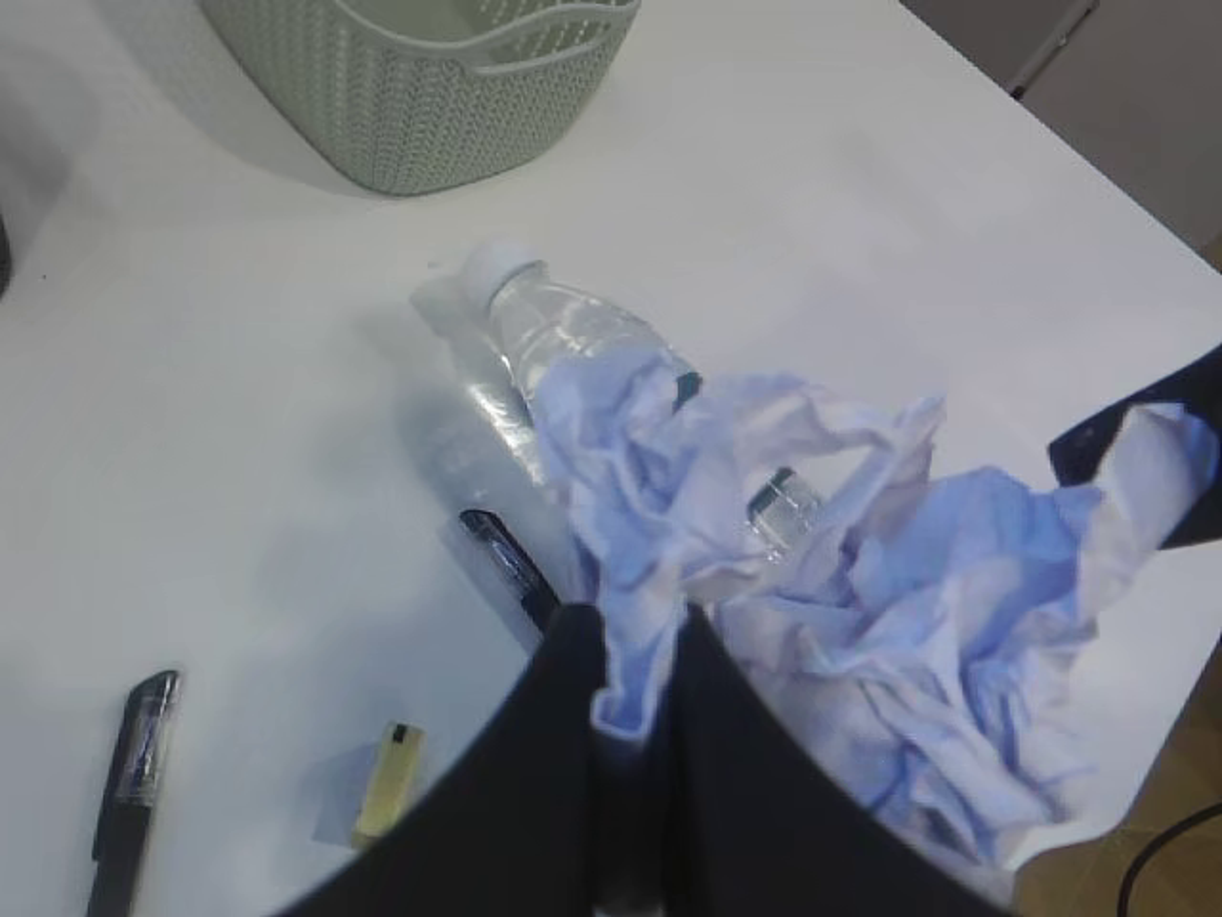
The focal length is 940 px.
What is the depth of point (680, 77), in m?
0.54
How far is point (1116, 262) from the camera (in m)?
0.58
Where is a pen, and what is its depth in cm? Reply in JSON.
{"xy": [134, 782], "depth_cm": 26.4}
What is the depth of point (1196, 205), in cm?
143.5
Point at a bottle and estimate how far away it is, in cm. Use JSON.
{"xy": [541, 319], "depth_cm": 36.0}
